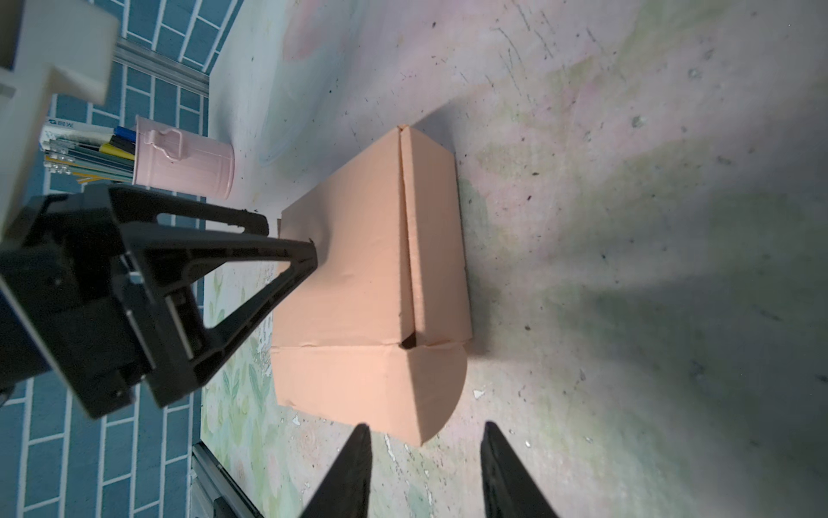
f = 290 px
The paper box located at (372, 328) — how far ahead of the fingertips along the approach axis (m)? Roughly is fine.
0.03 m.
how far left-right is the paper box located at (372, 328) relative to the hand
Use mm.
20 mm to the left.
